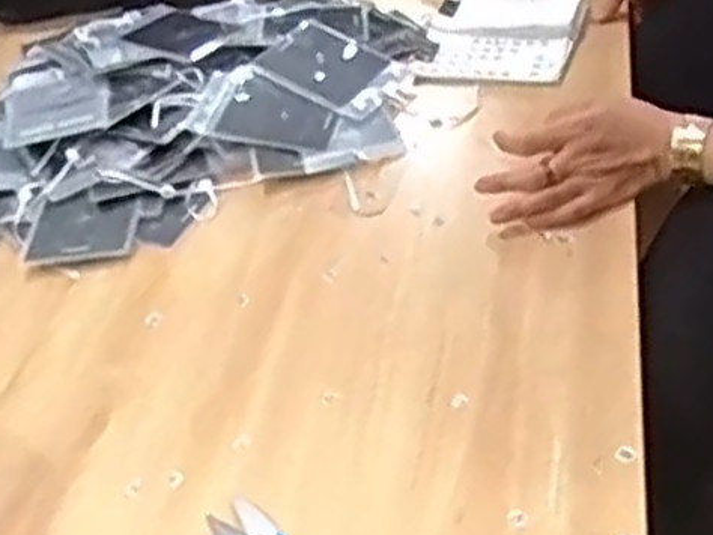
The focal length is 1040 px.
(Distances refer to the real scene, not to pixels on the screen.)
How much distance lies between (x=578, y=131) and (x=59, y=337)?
407mm

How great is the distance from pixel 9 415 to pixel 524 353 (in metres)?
0.349

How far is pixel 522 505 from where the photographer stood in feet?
1.988

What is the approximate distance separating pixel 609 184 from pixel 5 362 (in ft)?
1.498

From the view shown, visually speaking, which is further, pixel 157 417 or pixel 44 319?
pixel 44 319

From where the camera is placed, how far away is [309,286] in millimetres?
775

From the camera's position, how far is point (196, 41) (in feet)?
3.214

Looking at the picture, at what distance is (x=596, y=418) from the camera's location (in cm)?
64.4

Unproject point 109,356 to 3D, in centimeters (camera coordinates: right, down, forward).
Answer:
(-17.3, 6.1, 75.4)

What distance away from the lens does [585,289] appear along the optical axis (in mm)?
724

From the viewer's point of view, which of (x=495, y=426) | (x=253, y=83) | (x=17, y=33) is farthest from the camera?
(x=17, y=33)

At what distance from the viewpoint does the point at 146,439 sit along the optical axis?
0.692 metres

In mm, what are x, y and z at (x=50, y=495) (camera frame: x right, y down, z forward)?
(-188, 139, 676)

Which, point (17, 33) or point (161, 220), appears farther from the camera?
point (17, 33)

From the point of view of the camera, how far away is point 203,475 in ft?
2.179

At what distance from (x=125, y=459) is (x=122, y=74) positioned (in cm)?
40.3

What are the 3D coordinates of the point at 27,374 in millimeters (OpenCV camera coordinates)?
(-230, 74, 760)

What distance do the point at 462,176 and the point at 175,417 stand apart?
28.7cm

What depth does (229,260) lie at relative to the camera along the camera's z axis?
81.1 centimetres

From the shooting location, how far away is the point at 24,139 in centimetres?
89.5

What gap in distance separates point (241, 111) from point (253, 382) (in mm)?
286

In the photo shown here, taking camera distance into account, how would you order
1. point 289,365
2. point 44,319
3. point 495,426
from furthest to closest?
point 44,319, point 289,365, point 495,426

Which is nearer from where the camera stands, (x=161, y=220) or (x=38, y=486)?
(x=38, y=486)
